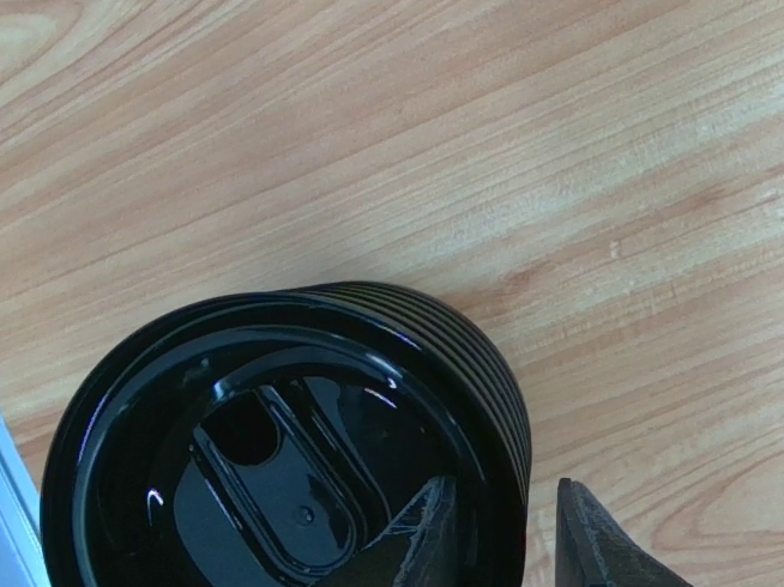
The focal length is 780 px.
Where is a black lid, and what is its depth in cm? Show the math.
Location: (283, 406)
Endpoints: (61, 421), (525, 517)
Apparent span = √((525 − 61)² + (517 − 421)²) = 474 px
Physical span ≈ 8.8 cm
Distance = focal length × physical span ÷ apparent span = 780 × 8.8 ÷ 474 = 14.5 cm
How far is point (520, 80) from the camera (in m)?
0.209
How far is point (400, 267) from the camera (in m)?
0.222
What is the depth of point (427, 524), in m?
0.118
